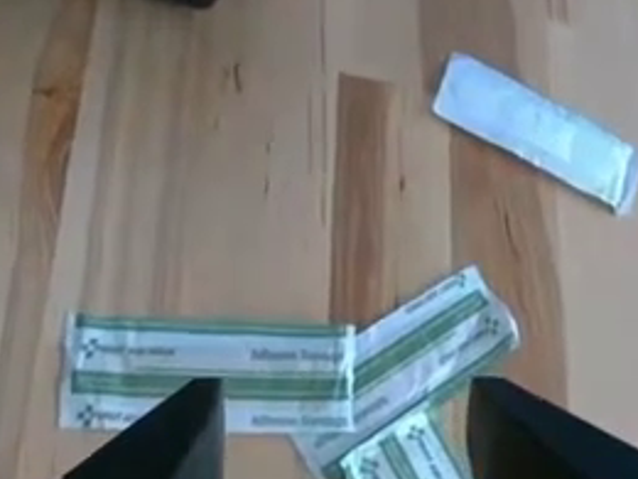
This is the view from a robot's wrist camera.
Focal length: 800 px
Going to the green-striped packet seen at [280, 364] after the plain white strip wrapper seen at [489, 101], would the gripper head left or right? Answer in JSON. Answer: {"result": "left"}
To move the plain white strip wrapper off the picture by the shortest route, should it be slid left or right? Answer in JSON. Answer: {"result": "right"}
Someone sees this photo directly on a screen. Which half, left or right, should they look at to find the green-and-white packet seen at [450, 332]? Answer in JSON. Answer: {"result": "right"}
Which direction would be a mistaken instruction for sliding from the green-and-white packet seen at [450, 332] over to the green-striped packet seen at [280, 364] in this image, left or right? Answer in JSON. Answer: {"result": "right"}
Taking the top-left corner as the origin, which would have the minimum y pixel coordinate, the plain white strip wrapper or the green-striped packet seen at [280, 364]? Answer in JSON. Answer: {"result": "the plain white strip wrapper"}
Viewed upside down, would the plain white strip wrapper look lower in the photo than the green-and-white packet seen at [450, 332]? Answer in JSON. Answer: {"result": "yes"}
